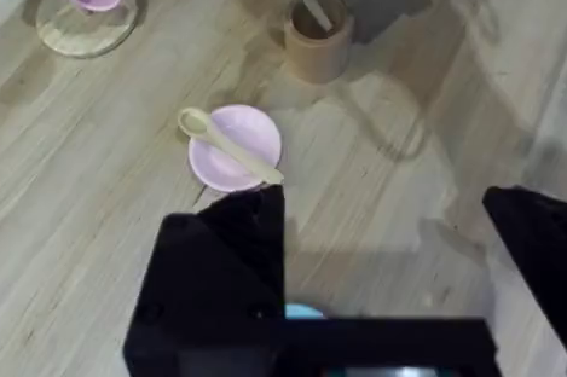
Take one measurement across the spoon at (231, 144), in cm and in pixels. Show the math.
Real size ≈ 10.8 cm
Edges: (178, 112), (282, 175)
Size in the image = √((282 − 178)² + (175 − 112)²) = 122 px
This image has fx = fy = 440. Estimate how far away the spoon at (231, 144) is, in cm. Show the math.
Depth = focal length × real size / size in the image = 440 × 10.8 / 122 = 39.0 cm
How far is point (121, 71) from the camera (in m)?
0.419
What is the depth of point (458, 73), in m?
0.399
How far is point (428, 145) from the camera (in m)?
0.378
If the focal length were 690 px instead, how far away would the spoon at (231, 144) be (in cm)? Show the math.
Depth = focal length × real size / size in the image = 690 × 10.8 / 122 = 61.1 cm
